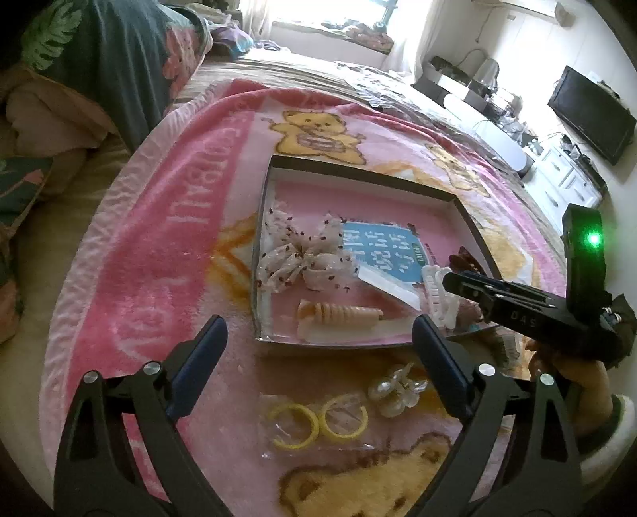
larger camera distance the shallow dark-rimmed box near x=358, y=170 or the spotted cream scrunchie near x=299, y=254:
shallow dark-rimmed box
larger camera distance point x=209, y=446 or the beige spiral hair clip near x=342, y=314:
beige spiral hair clip near x=342, y=314
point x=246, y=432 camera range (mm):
134
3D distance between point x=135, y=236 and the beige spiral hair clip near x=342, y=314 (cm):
22.1
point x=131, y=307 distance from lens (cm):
16.6
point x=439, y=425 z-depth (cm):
16.1
